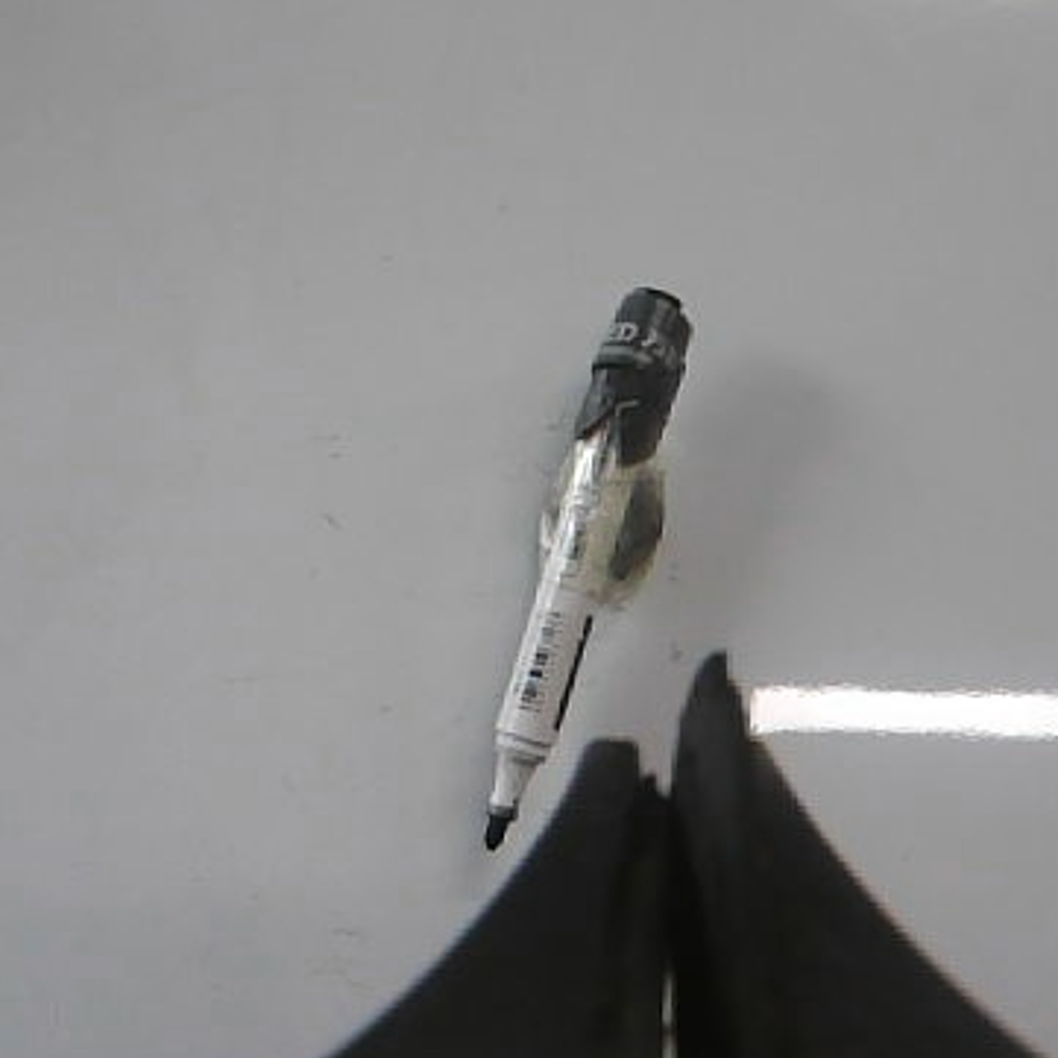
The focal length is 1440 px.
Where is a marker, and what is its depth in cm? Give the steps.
Position in the image: (575, 578)
Edges: (486, 838), (662, 294)
Size in the image = √((662 − 486)² + (838 − 294)²) = 572 px
Real size ≈ 13.6 cm
Depth = focal length × real size ÷ size in the image = 1440 × 13.6 ÷ 572 = 34.2 cm
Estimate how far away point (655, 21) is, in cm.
39.4
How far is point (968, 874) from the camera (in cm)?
34.8
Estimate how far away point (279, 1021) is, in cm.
34.1
